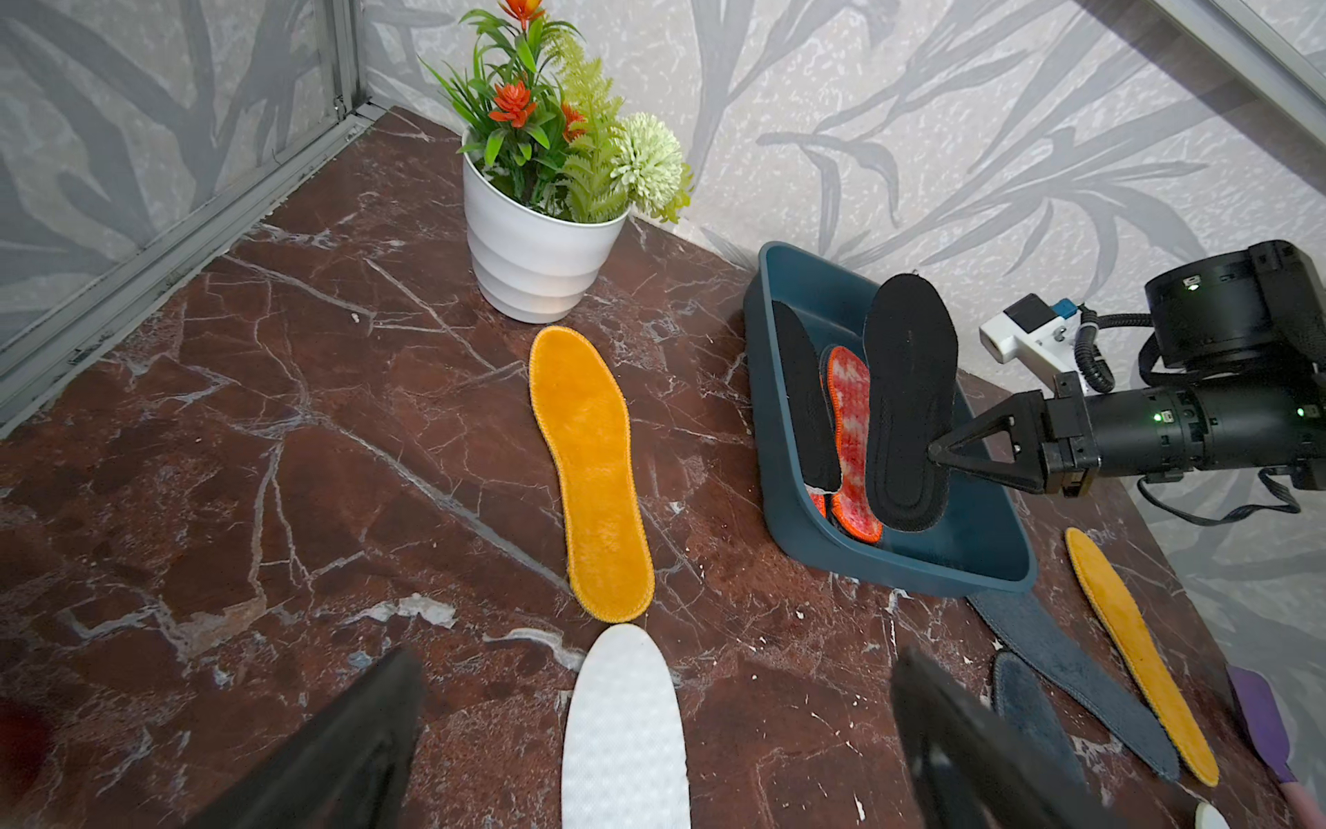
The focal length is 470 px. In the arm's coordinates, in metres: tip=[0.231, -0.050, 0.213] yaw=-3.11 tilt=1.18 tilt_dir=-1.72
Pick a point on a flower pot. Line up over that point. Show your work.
Flower pot: pixel (536, 257)
Spot straight below the gripper: (501, 757)
Gap right in the picture ≈ -0.045 m, after correcting for the viewing angle (in raw pixels, the point is right of the landing spot)
Gap up in the picture ≈ 0.277 m
Picture right, in the arm's axes = (cos(yaw), sin(yaw)) = (cos(-3.11), sin(-3.11)) = (-1.000, -0.032)
Picture up, in the arm's axes = (-sin(yaw), cos(yaw)) = (0.032, -1.000)
Move = gap right · picture right + gap up · picture up = -0.045 · (-1.000, -0.032) + 0.277 · (0.032, -1.000) = (0.054, -0.276) m
New position = tip + move = (0.231, -0.050) + (0.054, -0.276) = (0.285, -0.326) m
Distance to move = √(0.054² + (-0.276)²) = 0.281 m
Lined up already (within 0.02 m)? 0.281 ≥ 0.02, so no
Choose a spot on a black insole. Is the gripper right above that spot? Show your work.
Black insole: pixel (909, 326)
Spot straight below the gripper: (501, 757)
Gap right in the picture ≈ 0.272 m
Gap up in the picture ≈ 0.295 m
Picture right, in the arm's axes = (cos(yaw), sin(yaw)) = (cos(-3.11), sin(-3.11)) = (-1.000, -0.032)
Picture up, in the arm's axes = (-sin(yaw), cos(yaw)) = (0.032, -1.000)
Move = gap right · picture right + gap up · picture up = 0.272 · (-1.000, -0.032) + 0.295 · (0.032, -1.000) = (-0.263, -0.304) m
New position = tip + move = (0.231, -0.050) + (-0.263, -0.304) = (-0.032, -0.354) m
Distance to move = √((-0.263)² + (-0.304)²) = 0.402 m
Lined up (within 0.02 m)? 0.402 ≥ 0.02, so no
